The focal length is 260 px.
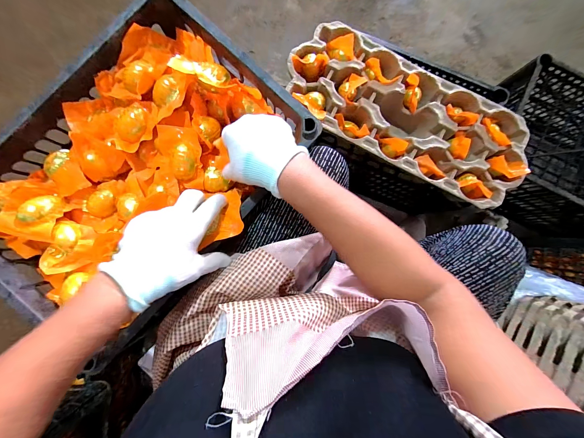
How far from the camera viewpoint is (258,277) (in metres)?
0.330

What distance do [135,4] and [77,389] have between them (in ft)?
2.250

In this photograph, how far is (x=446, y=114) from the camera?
1.703ft

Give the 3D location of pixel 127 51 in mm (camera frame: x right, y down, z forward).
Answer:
(-240, -244, 372)

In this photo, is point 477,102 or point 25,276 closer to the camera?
point 25,276

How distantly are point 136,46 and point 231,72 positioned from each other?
0.453 feet

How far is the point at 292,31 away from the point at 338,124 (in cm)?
59.6

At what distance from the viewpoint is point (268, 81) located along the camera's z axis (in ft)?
1.138

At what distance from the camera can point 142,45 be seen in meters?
0.383

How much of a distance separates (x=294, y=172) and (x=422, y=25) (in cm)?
102.3

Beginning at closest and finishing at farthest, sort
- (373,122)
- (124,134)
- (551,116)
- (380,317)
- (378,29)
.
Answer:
(380,317), (124,134), (373,122), (551,116), (378,29)

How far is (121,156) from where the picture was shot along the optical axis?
403 mm

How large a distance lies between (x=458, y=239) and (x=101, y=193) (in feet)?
1.862

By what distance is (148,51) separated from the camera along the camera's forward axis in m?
0.383

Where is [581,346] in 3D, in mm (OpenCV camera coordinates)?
(518, 228, 457)

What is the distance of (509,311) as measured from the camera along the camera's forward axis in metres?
0.583

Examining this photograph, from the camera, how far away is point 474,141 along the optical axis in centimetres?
52.3

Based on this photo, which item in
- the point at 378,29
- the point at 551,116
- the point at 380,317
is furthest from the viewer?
the point at 378,29

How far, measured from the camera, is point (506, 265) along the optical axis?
345 millimetres

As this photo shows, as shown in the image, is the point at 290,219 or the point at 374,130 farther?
the point at 374,130

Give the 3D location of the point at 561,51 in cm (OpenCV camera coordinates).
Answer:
(92.1, -57.3, 87.4)

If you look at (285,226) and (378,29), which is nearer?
(285,226)

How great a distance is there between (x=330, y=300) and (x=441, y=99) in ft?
1.640
